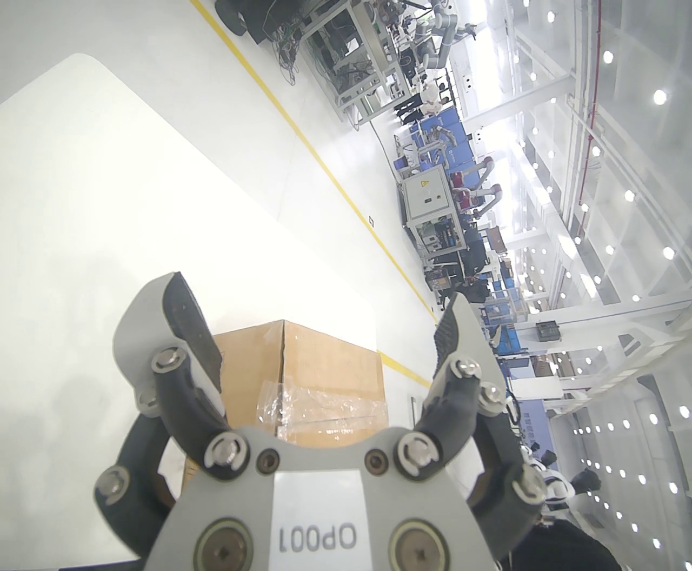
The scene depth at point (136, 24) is 107 centimetres.
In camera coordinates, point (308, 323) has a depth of 65 centimetres.
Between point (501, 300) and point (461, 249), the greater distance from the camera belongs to point (501, 300).
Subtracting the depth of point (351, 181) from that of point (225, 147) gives -165 centimetres.
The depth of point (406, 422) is 286 centimetres.
